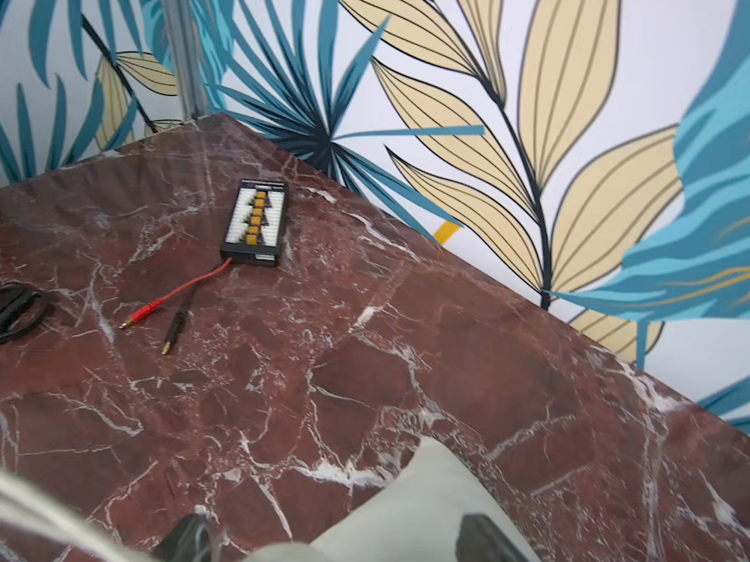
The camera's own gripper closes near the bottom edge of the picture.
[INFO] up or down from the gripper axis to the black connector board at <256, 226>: down
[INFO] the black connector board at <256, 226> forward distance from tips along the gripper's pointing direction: 0.408 m
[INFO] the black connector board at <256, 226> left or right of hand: left
